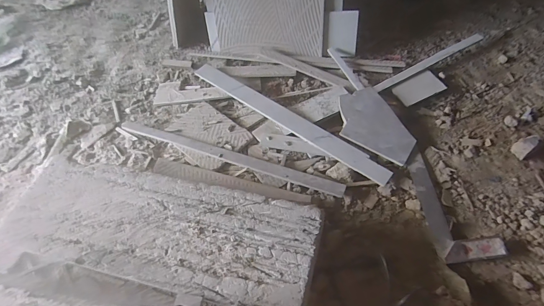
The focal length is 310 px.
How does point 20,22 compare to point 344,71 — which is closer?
point 344,71

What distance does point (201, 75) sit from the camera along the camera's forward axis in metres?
0.896

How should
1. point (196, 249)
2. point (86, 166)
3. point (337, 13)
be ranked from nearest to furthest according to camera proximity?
point (196, 249)
point (86, 166)
point (337, 13)

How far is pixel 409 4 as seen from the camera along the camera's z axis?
1.041 metres

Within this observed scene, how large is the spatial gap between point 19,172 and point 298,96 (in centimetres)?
73.6

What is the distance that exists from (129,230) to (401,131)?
0.622 metres

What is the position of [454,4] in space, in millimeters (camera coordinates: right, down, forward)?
(620, -502, 1020)

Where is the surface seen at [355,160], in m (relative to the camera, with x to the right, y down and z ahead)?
(0.191, 0.018, 0.690)

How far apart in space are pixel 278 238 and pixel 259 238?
3.4 cm

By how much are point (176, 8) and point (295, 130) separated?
1.624 feet

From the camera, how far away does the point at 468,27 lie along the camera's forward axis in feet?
3.079

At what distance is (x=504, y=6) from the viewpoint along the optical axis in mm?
982

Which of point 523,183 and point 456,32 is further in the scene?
point 456,32

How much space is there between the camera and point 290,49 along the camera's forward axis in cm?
90.2

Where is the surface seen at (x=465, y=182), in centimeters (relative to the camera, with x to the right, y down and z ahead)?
(43.9, 6.6, 66.6)

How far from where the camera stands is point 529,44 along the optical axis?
86.9cm

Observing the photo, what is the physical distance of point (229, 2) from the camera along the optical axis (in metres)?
0.874

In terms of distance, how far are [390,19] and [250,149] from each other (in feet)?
2.085

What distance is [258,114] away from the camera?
82.5 cm

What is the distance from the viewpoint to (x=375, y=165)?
2.207 feet

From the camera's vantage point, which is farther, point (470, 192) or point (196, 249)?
point (470, 192)

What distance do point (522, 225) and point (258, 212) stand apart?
549 mm

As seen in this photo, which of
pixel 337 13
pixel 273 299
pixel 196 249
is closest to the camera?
pixel 273 299
